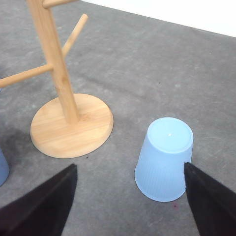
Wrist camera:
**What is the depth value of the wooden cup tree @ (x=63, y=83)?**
33.9 centimetres

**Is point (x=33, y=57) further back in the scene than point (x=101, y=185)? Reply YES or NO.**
YES

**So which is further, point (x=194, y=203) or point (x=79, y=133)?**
Point (x=79, y=133)

